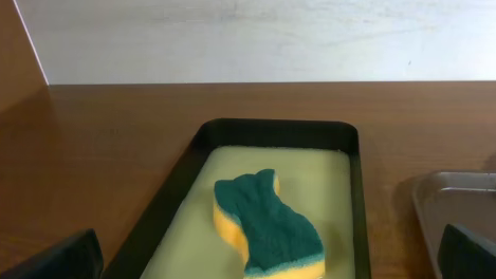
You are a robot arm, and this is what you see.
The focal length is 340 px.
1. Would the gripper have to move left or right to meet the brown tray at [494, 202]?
right
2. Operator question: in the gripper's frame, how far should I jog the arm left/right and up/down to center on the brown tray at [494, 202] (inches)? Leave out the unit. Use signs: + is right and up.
[8.6, -5.7]
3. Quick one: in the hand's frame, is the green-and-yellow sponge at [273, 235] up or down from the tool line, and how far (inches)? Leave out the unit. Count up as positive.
-5.1
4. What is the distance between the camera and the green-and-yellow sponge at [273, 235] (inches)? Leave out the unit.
10.9
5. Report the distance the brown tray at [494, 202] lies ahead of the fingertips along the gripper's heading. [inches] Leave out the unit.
7.7
